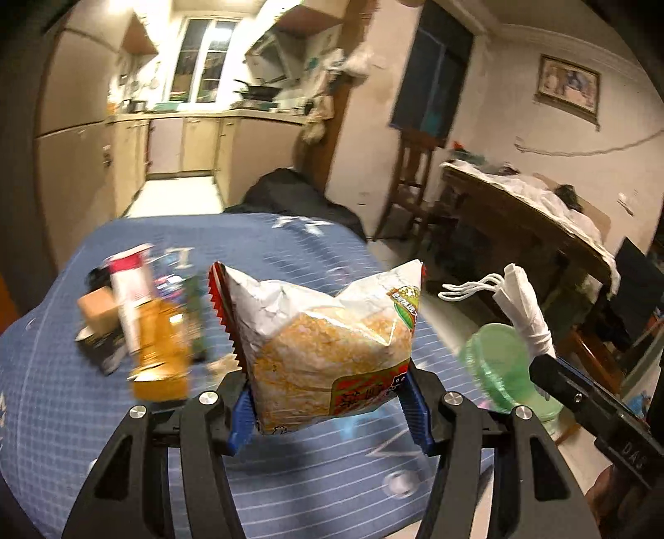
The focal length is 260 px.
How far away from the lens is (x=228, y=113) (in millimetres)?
1569

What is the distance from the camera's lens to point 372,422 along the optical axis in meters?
0.22

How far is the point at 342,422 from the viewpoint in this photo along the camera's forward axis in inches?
8.47

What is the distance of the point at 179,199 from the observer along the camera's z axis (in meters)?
1.94

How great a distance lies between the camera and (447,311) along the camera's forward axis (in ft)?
4.55

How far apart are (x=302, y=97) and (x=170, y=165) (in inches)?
72.44

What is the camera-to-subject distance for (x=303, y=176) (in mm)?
1550

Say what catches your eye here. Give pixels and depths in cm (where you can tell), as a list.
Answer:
- puffed snack bag [323, 340]: 8.2 cm
- small box [99, 311]
- cluttered table [534, 219]: 66.6 cm
- blue table cover [290, 480]: 15.9 cm

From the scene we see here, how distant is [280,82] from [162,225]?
2.32 metres

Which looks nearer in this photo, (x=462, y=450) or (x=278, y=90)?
(x=462, y=450)

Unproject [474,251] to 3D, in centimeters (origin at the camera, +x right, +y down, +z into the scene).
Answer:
(90.9, -21.0, 143.6)

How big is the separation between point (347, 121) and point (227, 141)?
3.177 ft

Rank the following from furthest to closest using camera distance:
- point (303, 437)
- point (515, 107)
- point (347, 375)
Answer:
1. point (515, 107)
2. point (303, 437)
3. point (347, 375)

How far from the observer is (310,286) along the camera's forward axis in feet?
1.24

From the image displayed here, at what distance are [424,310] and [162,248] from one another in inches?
50.44

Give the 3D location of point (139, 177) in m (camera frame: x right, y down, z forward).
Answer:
(-1.897, -1.057, 1.828)

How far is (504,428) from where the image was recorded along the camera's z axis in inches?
2.37

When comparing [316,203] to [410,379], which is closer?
[410,379]
